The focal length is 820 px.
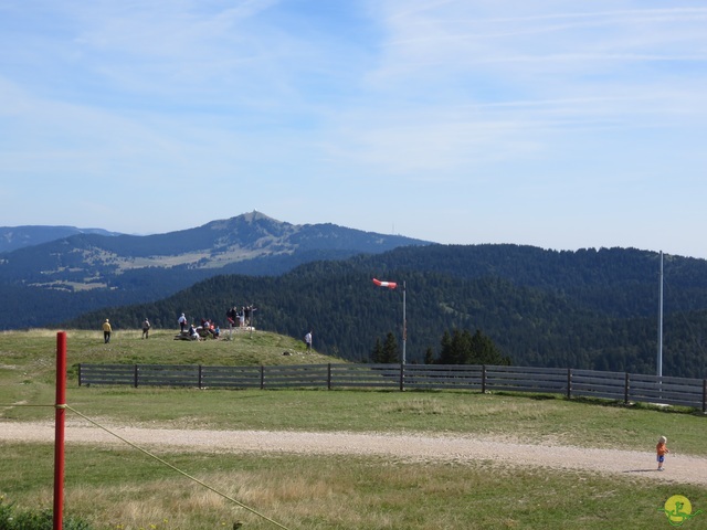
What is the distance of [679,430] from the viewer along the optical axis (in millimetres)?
25094

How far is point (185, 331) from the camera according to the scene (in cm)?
5494

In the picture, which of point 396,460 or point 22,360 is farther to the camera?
point 22,360

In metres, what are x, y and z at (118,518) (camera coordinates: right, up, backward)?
(-4.11, -4.44, -14.41)

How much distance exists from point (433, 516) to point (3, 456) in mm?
12474

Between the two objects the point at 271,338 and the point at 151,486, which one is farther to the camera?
the point at 271,338

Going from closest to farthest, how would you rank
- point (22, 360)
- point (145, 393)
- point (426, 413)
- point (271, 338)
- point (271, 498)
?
1. point (271, 498)
2. point (426, 413)
3. point (145, 393)
4. point (22, 360)
5. point (271, 338)

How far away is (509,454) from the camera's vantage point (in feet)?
71.5

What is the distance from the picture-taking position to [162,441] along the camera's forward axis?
79.7 feet

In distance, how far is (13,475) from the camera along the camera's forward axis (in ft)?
63.6

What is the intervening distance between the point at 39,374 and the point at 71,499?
27460mm

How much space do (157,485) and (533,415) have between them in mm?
14485

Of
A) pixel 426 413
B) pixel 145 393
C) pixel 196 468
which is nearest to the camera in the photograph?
pixel 196 468

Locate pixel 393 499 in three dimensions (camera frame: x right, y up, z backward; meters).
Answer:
(0.84, -4.87, -17.06)

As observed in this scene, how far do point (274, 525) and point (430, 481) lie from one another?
499cm

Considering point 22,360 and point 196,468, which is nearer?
point 196,468

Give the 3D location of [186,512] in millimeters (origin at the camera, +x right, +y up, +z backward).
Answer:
(-3133, -4643, -15398)

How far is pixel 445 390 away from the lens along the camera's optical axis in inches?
1394

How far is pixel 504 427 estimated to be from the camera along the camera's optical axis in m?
26.2

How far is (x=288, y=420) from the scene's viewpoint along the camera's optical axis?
28344mm

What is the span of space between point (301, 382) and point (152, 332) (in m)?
24.8

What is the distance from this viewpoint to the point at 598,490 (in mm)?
17391

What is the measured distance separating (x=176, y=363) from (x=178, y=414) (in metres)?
15.9
